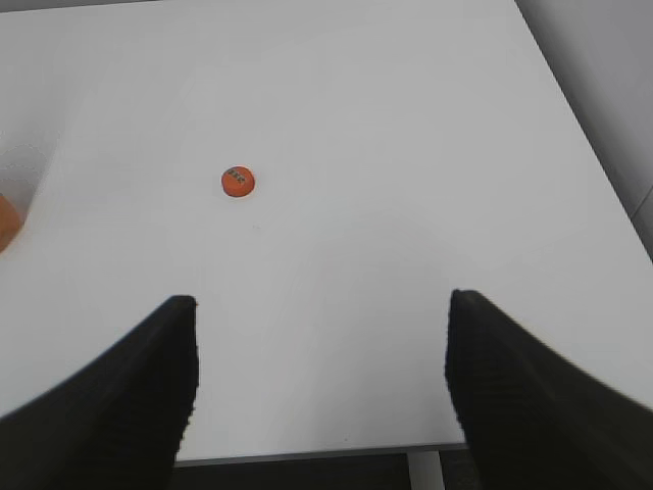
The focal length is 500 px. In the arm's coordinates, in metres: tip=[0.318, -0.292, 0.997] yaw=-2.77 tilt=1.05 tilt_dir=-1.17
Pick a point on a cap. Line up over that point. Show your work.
Cap: at (238, 183)
Spot straight below the gripper: below the picture
Gap right in the picture ~ -0.085 m
Gap up in the picture ~ 0.253 m
Picture right, in the arm's axes = (cos(yaw), sin(yaw)) = (cos(-2.77), sin(-2.77)) = (-0.932, -0.363)
Picture up, in the arm's axes = (-sin(yaw), cos(yaw)) = (0.363, -0.932)
Move = gap right * picture right + gap up * picture up = -0.085 * (-0.932, -0.363) + 0.253 * (0.363, -0.932) = (0.171, -0.205) m
Target = tip + move = (0.318, -0.292) + (0.171, -0.205) = (0.489, -0.497) m
Distance to move = sqrt(0.171**2 + (-0.205)**2) = 0.267 m
Lined up before moving (within 0.02 m)? 0.267 >= 0.02, so no
